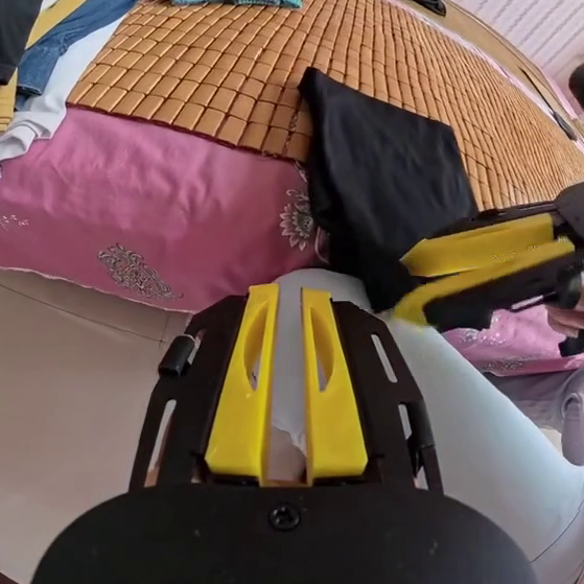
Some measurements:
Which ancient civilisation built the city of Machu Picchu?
Machu Picchu was built by the Inca civilisation in the fifteenth century.
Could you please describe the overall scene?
A bed with a patterned pink cover and a brown mat of small tiles fills much of the view, with several pieces of clothing lying on it. A gripper with yellow jaws is in the foreground, and a second one on the right is beside a black garment. A pale floor is visible on the left.
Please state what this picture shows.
The picture shows black and yellow grippers near a black garment at the edge of a bed that has a pink cover and a brown tiled mat.
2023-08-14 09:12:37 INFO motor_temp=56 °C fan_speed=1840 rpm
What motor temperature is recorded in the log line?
56 °C
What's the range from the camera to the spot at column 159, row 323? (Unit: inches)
28.4 inches.
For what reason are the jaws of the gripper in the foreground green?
They are yellow, not green.
